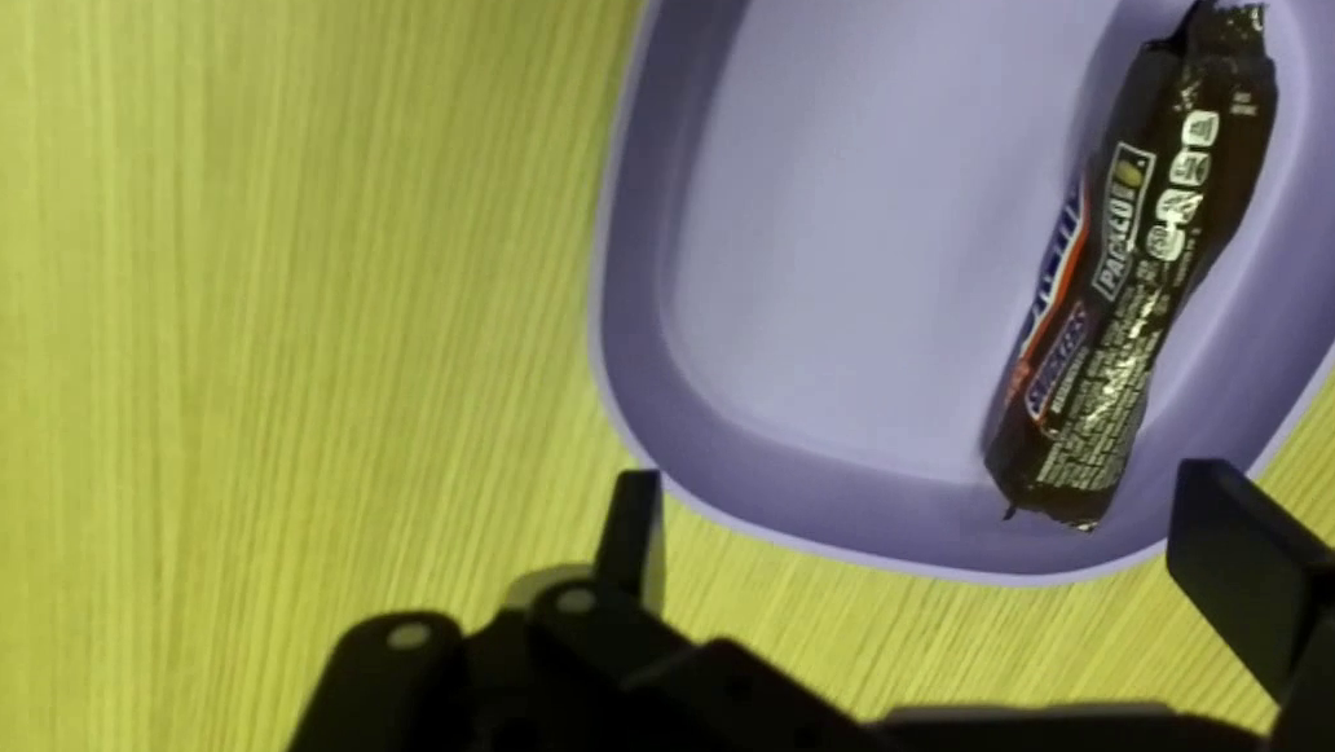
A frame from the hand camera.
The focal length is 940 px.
Q1. Work out how long the dark brown candy bar is.
A1. 5.3in

Q2. In this picture, how far from the camera is the dark brown candy bar?
A2. 8.3in

Q3. Tell me if the dark brown candy bar would slide into a 1in opening without touching the sides.
A3. No

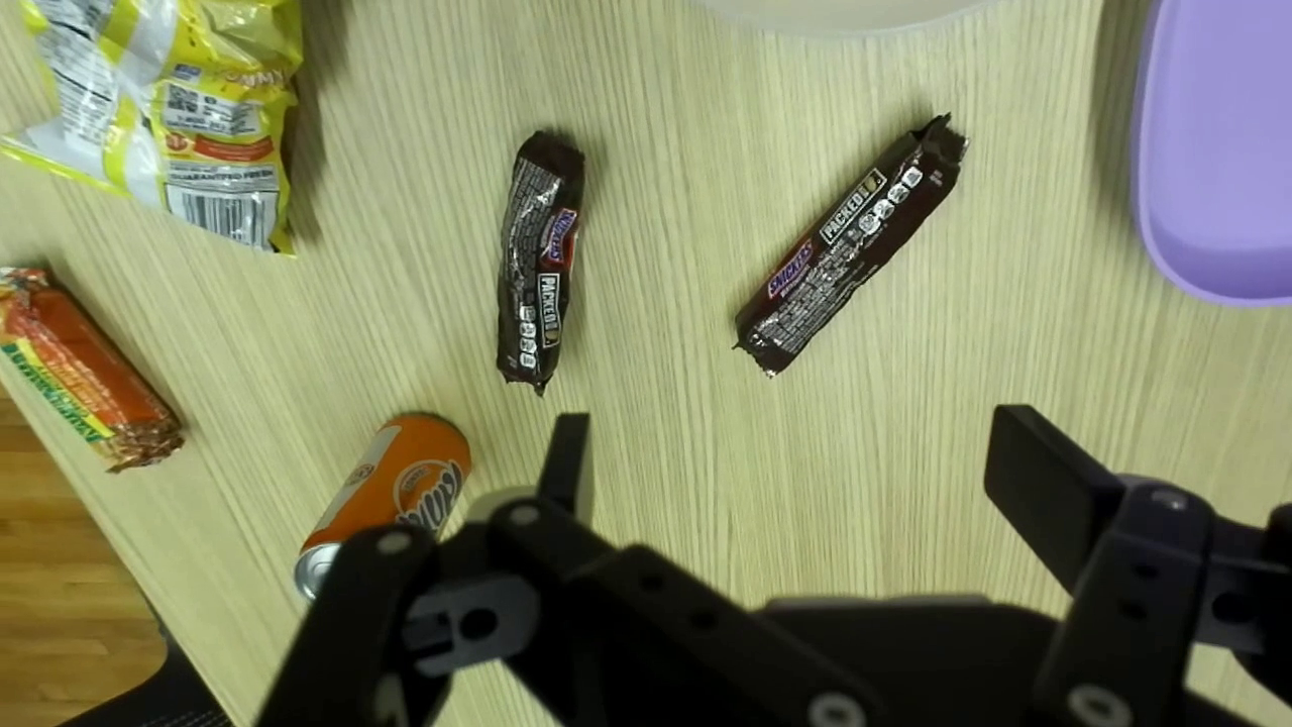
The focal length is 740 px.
Q4. In this picture, how far from the camera is the purple plate?
A4. 12.4in

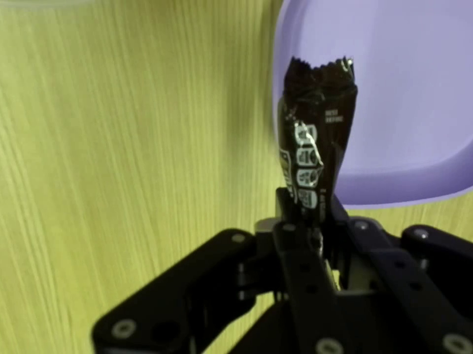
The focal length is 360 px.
Q5. In this picture, how far from the camera is the purple plate?
A5. 10.0in

